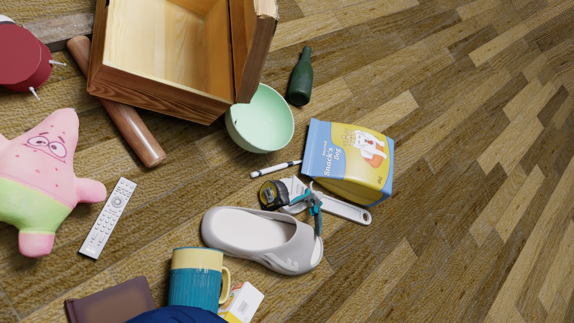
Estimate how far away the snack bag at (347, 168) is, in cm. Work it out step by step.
Opposite edges: (303, 153), (393, 170)
Physical size parallel to the image plane ≈ 21.0 cm
Size in pixels = √((393 − 303)² + (170 − 153)²) = 92 px
Focal length ≈ 410 px
Distance = focal length × physical size ÷ size in pixels = 410 × 21.0 ÷ 92 = 93.6 cm
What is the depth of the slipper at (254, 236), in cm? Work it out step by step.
Opposite edges: (203, 216), (322, 256)
Physical size parallel to the image plane ≈ 23.6 cm
Size in pixels = √((322 − 203)² + (256 − 216)²) = 126 px
Distance = focal length × physical size ÷ size in pixels = 410 × 23.6 ÷ 126 = 76.8 cm
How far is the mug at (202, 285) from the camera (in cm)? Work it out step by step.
Opposite edges: (199, 247), (199, 308)
Physical size parallel to the image plane ≈ 9.9 cm
Size in pixels = 308 − 247 = 61 px
Distance = focal length × physical size ÷ size in pixels = 410 × 9.9 ÷ 61 = 66.5 cm
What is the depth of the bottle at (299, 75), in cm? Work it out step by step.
Opposite edges: (306, 45), (296, 106)
Physical size parallel to the image plane ≈ 15.0 cm
Size in pixels = √((306 − 296)² + (106 − 45)²) = 62 px
Distance = focal length × physical size ÷ size in pixels = 410 × 15.0 ÷ 62 = 99.2 cm
